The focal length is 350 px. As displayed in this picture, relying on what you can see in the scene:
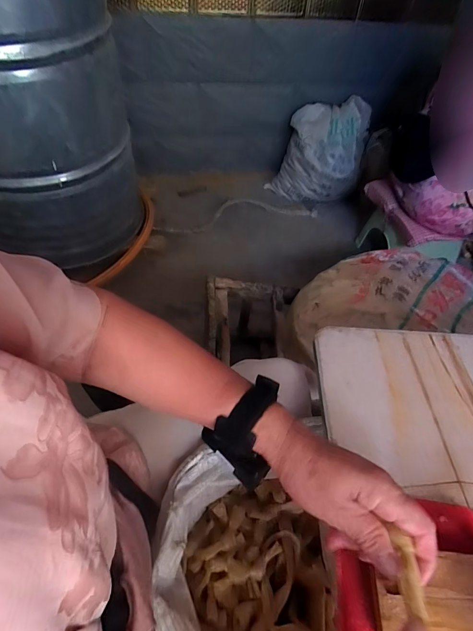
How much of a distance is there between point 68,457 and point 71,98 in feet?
2.840

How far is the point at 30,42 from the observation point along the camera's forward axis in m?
0.659

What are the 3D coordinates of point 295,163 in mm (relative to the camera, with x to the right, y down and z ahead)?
(236, -610, 1398)

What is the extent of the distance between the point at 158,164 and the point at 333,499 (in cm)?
151.1

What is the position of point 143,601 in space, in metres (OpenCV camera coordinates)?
(-0.070, 0.215, 0.261)

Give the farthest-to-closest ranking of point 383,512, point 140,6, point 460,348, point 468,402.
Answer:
point 140,6 > point 460,348 > point 468,402 > point 383,512

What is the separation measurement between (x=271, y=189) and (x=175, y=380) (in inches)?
54.66

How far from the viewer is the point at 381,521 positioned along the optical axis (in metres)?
0.255

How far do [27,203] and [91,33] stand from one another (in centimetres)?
42.3

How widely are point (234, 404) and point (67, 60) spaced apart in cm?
84.3

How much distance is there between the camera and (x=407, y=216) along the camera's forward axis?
3.349 ft

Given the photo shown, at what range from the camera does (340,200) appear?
4.616 feet

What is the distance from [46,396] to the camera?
0.186 m

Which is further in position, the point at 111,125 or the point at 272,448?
the point at 111,125

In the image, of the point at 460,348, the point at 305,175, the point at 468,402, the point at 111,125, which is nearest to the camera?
the point at 468,402

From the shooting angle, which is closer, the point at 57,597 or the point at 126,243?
the point at 57,597

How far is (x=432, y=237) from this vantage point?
996 millimetres

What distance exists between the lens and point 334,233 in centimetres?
133.1

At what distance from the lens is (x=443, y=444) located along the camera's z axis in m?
0.364

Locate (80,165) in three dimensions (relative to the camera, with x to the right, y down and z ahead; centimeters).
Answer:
(-39.9, -38.2, 89.0)

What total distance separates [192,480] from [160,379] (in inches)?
5.87

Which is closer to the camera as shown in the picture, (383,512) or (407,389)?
(383,512)

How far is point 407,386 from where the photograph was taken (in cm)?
40.9
